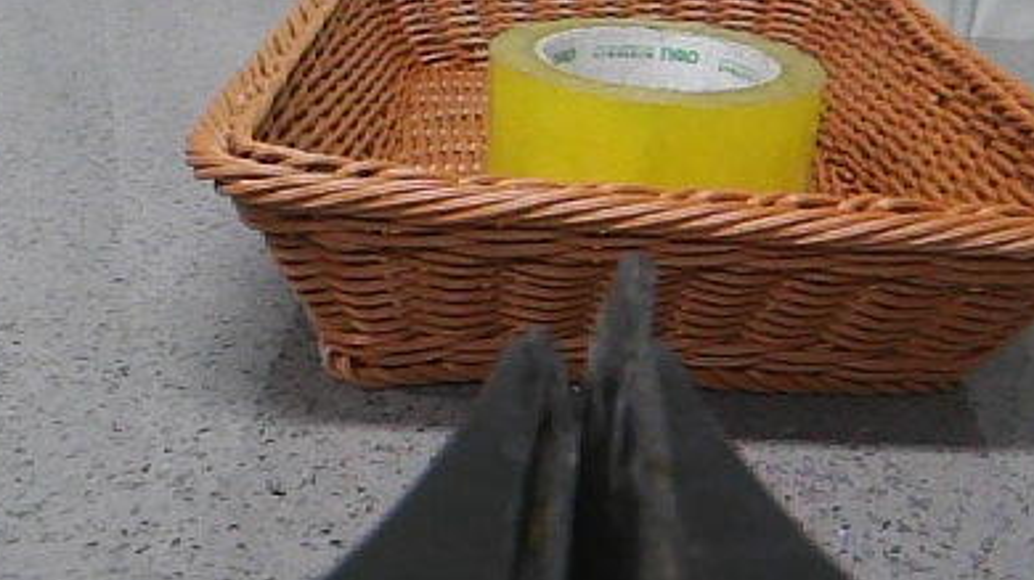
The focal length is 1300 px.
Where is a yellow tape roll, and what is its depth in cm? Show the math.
Position in the image: (664, 104)
Edges: (492, 98), (821, 108)
Size in the image = sqrt((821 - 492)^2 + (108 - 98)^2) = 329 px
Actual size ≈ 10.3 cm
Depth = focal length * actual size / size in the image = 1300 * 10.3 / 329 = 40.7 cm
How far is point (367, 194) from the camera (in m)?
0.287
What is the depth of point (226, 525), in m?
0.282
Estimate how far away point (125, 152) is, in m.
0.503
